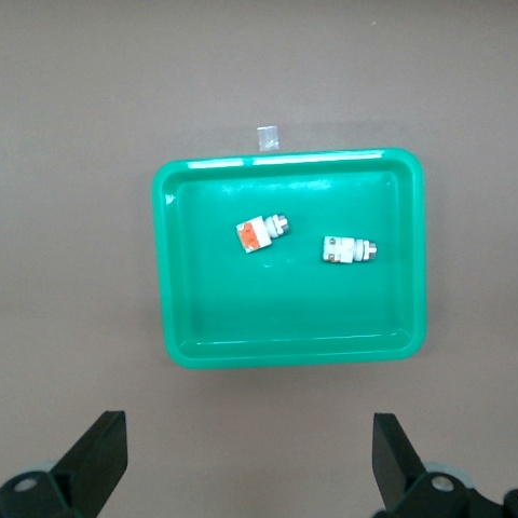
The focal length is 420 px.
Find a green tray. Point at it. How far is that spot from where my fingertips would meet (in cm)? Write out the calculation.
Where the fingertips would meet: at (251, 421), depth ≈ 16.4 cm
Green tray: at (268, 307), depth ≈ 55.2 cm
Forward = object depth - fingertip depth = 55.2 - 16.4 = 38.8 cm
Right of the fingertips ≈ -0.2 cm
Down from the fingertips ≈ -0.5 cm
Distance = √(forward² + right² + down²) = √(38.8² + (-0.2)² + (-0.5)²) = 38.8 cm
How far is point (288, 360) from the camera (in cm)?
53.0
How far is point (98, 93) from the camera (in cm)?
52.2
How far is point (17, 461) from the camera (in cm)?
58.6
